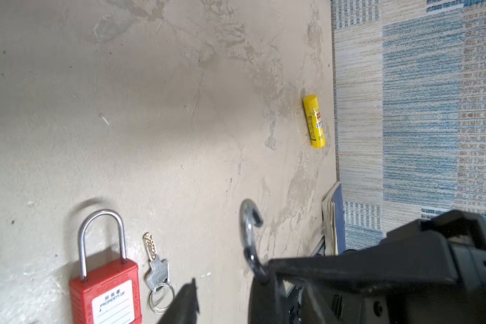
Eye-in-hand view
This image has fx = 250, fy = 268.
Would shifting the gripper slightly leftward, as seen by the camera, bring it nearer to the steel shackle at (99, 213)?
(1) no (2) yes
2
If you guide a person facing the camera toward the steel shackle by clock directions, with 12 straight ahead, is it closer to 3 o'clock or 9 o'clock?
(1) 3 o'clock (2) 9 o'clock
1
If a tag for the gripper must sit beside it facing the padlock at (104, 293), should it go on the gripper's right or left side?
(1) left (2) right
1
